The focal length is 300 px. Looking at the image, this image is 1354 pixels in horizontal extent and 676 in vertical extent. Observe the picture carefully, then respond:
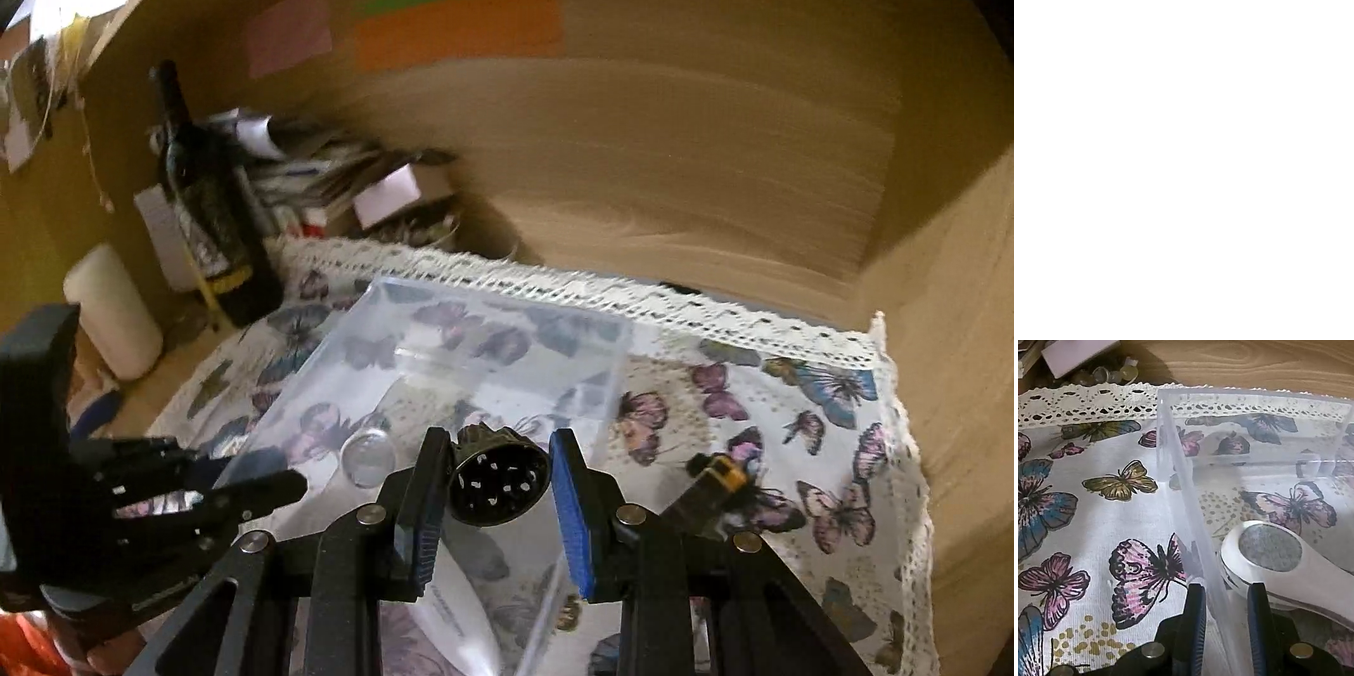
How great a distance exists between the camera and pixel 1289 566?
0.143m

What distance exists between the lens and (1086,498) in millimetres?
212

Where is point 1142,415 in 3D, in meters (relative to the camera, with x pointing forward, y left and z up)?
(0.274, 0.043, 0.087)

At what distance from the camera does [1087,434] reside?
254 millimetres

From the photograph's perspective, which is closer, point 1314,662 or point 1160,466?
point 1314,662

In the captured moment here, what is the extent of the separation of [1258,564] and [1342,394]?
15.62 inches

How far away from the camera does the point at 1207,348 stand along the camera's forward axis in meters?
0.335

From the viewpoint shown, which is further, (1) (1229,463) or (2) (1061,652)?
(1) (1229,463)

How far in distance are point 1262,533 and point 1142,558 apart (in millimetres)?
75

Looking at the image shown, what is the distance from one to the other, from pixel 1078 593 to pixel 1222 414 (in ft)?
0.494

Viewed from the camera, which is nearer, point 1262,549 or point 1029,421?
point 1262,549

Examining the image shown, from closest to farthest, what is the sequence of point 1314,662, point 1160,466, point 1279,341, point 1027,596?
point 1314,662 → point 1027,596 → point 1160,466 → point 1279,341

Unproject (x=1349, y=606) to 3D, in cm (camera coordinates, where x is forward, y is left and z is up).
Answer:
(13.5, -8.5, -5.2)

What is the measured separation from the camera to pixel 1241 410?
8.02 inches

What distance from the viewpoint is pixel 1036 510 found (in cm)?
19.9

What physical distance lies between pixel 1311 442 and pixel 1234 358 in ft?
0.599

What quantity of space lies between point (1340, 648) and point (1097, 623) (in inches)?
5.46

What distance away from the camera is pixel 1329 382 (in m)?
0.391

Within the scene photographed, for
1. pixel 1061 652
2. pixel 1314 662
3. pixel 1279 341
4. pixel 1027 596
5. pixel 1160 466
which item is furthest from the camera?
pixel 1279 341

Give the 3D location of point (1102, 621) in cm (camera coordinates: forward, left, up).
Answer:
(15.1, 4.7, -6.1)

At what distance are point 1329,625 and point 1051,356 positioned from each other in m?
0.309

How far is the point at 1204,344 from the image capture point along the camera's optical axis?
1.082 ft

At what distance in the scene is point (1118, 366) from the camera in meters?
0.276
